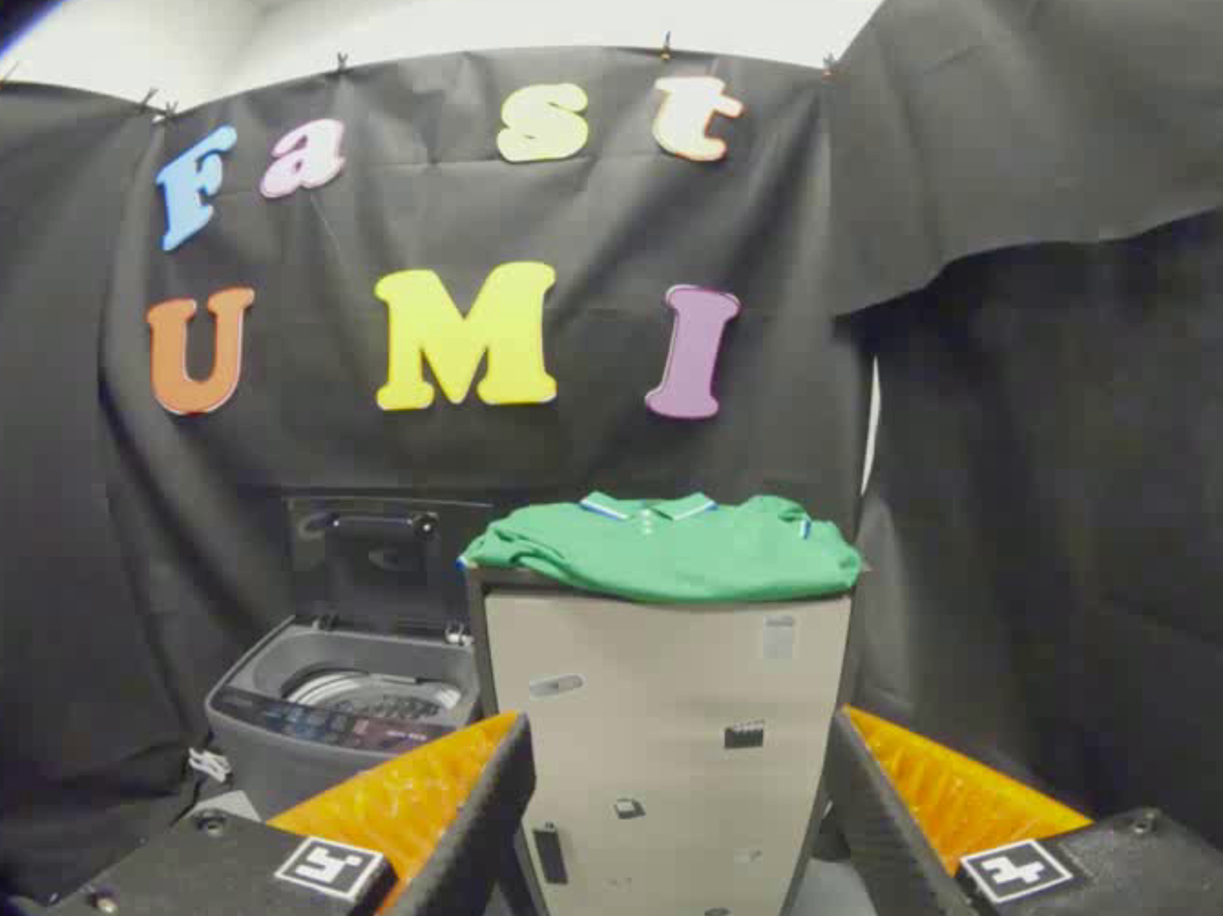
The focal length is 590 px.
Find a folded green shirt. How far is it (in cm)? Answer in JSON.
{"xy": [685, 544], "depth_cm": 62.6}
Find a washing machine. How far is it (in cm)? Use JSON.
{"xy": [340, 719], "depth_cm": 54.2}
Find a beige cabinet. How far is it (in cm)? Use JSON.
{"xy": [672, 778], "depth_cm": 56.4}
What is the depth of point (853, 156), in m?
0.952
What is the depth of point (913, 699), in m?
1.017
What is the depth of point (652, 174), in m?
1.052
